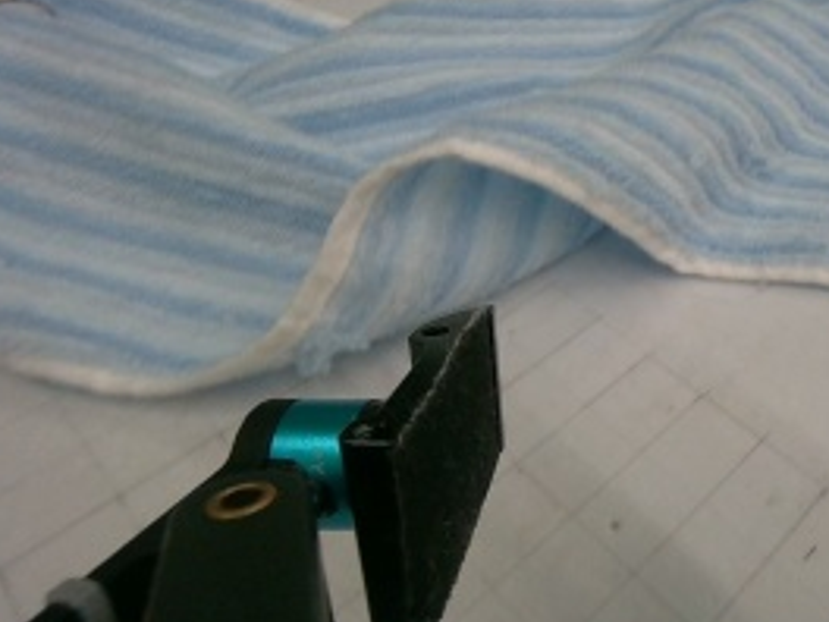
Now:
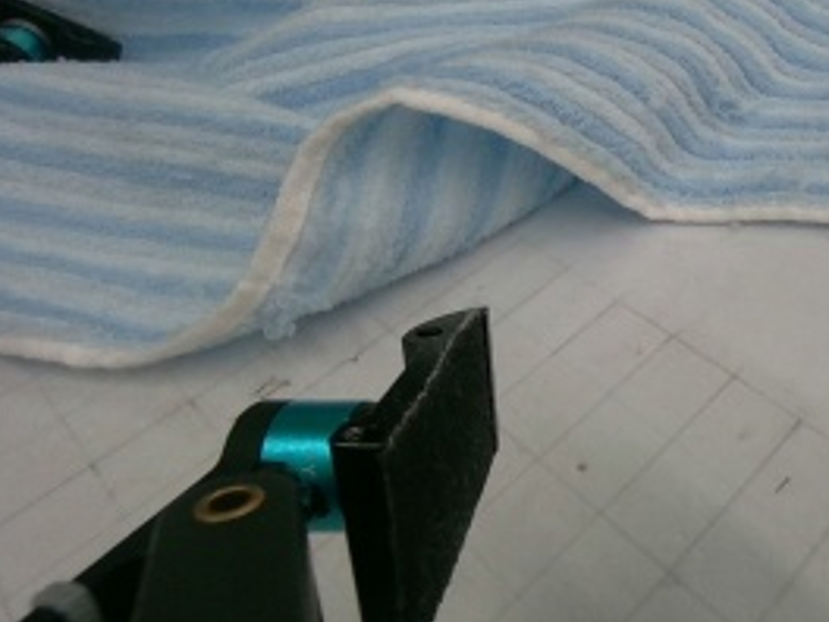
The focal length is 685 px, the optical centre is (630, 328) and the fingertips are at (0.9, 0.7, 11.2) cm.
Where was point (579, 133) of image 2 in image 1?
[624, 191]
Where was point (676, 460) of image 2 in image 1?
[707, 522]
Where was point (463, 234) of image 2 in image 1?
[497, 277]
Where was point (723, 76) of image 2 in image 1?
[756, 135]
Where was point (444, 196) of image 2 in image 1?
[482, 240]
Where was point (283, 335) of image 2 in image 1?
[317, 373]
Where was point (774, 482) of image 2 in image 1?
[801, 550]
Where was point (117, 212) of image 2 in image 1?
[138, 220]
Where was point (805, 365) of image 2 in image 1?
out of view
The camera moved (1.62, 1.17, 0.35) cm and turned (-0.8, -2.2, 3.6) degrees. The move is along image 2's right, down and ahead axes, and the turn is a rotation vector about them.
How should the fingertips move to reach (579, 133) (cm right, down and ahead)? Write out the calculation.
Same point in image 1: (624, 191)
Lens distortion: small
Without the rotation = (624, 191) rotated by (0.8, 2.2, -3.6) degrees = (641, 181)
Disparity in x = 641 - 579 = 62 px
Pixels from centre = 641 - 630 = 11 px
Depth = (focal length * move right - pixels from centre * move ahead) / disparity = (685 * 1.62 - 11 * 0.35) / 62 = (1109.7 - 3.85) / 62 = 1105.85 / 62 = 17.8 cm
Right of the camera = (x - centre x) * depth / focal length = (579 - 630) * 17.8 / 685 = -1.3 cm
Down from the camera = (y - centre y) * depth / focal length = (133 - 328) * 17.8 / 685 = -5.1 cm
From the fingertips = (right, down, depth) - fingertips = (-1.3, -5.1, 17.8) - (0.9, 0.7, 11.2) = (-2.2, -5.8, 6.6) cm
If I closed now, would that point be between the fingertips? no
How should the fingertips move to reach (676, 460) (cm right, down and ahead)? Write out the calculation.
Same point in image 1: (707, 522)
Lens distortion: small
Without the rotation = (707, 522) rotated by (0.8, 2.2, -3.6) degrees = (745, 507)
Disparity in x = 745 - 676 = 69 px
Pixels from centre = 745 - 630 = 115 px
Depth = (focal length * move right - pixels from centre * move ahead) / disparity = (685 * 1.62 - 115 * 0.35) / 69 = (1109.7 - 40.25) / 69 = 1069.45 / 69 = 15.5 cm
Right of the camera = (x - centre x) * depth / focal length = (676 - 630) * 15.5 / 685 = 1.0 cm
Down from the camera = (y - centre y) * depth / focal length = (460 - 328) * 15.5 / 685 = 3.0 cm
From the fingertips = (right, down, depth) - fingertips = (1.0, 3.0, 15.5) - (0.9, 0.7, 11.2) = (0.1, 2.3, 4.3) cm
If I closed now, would that point be between the fingertips? no
